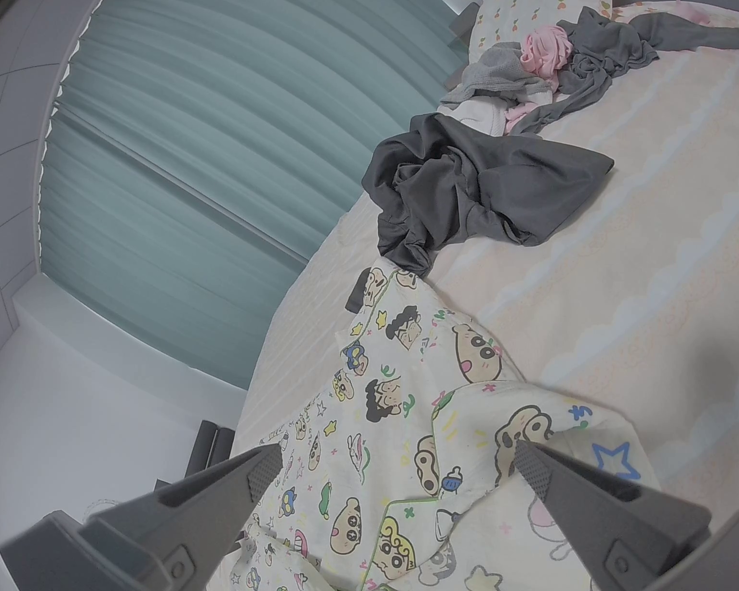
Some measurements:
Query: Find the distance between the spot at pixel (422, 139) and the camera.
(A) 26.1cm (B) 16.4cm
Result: A
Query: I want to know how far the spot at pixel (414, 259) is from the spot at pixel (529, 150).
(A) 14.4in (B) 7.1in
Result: B
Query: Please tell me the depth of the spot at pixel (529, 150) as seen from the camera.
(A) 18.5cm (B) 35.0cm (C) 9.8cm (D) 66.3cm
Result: A
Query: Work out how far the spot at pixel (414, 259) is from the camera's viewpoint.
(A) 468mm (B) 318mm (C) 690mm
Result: B
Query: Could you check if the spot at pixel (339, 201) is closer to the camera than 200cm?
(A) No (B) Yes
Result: B
